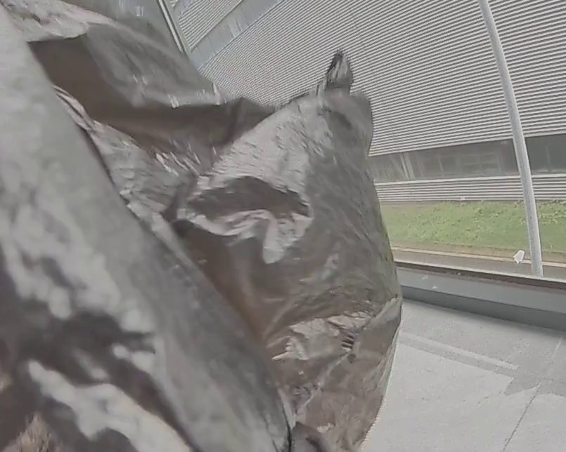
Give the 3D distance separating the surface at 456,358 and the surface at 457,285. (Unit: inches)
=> 8.2
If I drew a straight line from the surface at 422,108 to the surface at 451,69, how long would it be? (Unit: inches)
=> 4.1
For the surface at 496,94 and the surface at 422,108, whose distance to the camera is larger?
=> surface at 422,108
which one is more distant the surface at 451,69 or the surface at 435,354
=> surface at 435,354
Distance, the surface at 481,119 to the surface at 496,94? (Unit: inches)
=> 2.1
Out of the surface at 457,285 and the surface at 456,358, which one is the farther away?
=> surface at 457,285
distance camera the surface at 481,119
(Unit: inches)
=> 24.4
